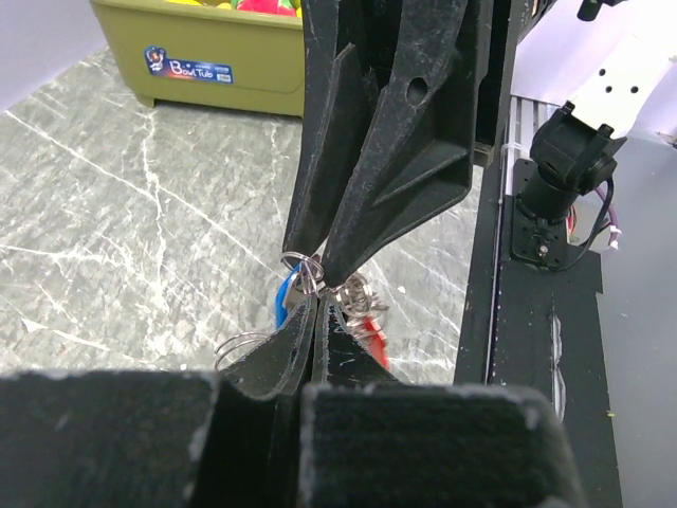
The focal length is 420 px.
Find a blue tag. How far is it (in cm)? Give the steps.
Location: (161, 66)
Endpoints: (145, 59), (232, 72)
Size in the image = sqrt((232 - 145)**2 + (72 - 59)**2) = 88 px
Actual size ~ 12.1 cm
Depth = focal length * actual size / size in the image = 420 * 12.1 / 88 = 57.8 cm
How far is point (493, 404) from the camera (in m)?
0.032
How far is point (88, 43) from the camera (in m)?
0.716
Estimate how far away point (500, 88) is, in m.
0.155
